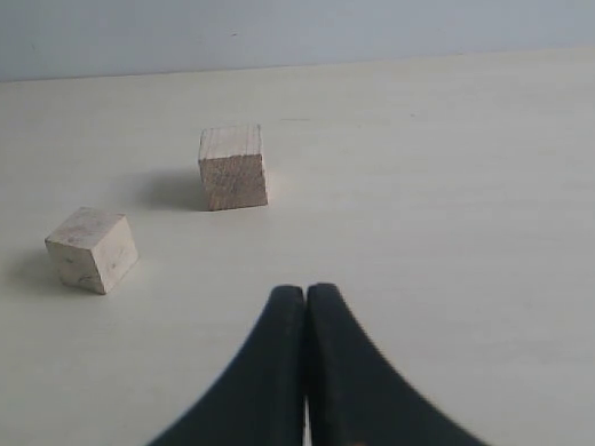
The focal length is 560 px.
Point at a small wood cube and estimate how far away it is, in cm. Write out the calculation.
Pixel: (92, 249)
Opposite edges: (61, 279), (126, 219)
Size in pixels = √((126 − 61)² + (279 − 219)²) = 88 px
Real size ≈ 6.0 cm
Distance from the camera = focal length × real size ÷ size in pixels = 560 × 6.0 ÷ 88 = 38.2 cm
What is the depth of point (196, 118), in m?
0.60
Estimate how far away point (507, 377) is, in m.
0.31
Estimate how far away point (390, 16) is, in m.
0.66
